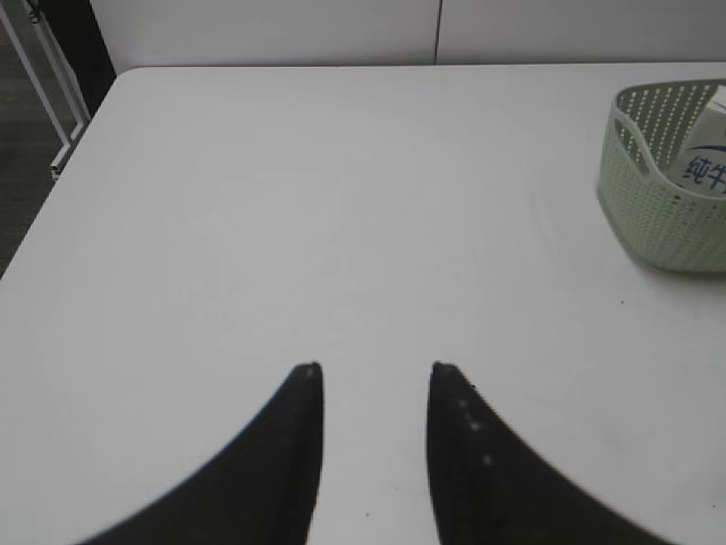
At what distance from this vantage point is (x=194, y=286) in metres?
0.424

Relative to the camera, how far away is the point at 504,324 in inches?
15.51

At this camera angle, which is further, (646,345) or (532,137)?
(532,137)

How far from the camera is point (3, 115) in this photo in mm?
1795

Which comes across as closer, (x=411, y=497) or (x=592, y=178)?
(x=411, y=497)

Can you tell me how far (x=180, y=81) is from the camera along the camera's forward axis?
24.56 inches

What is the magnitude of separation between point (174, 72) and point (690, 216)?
1.765 ft

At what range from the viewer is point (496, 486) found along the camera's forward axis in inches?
2.96

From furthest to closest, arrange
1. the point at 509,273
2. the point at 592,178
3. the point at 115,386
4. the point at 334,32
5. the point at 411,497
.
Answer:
the point at 334,32 → the point at 592,178 → the point at 509,273 → the point at 115,386 → the point at 411,497

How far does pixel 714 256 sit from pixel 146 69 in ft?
1.940

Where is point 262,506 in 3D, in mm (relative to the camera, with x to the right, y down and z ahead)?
(-12, 31, 68)

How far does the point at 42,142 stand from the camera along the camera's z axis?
1687 millimetres

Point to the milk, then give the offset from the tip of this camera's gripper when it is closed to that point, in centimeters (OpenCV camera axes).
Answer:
[710,154], offset (25.7, -10.9, 30.2)

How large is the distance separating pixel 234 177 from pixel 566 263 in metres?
0.295

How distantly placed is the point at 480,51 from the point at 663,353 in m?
0.398

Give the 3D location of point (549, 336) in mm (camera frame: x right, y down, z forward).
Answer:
(129, 57, 386)

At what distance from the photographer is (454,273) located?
427 mm

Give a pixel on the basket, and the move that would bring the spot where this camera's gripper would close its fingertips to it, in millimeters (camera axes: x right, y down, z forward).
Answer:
(659, 193), offset (195, -75, 255)

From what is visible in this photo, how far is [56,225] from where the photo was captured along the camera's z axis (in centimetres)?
47.4
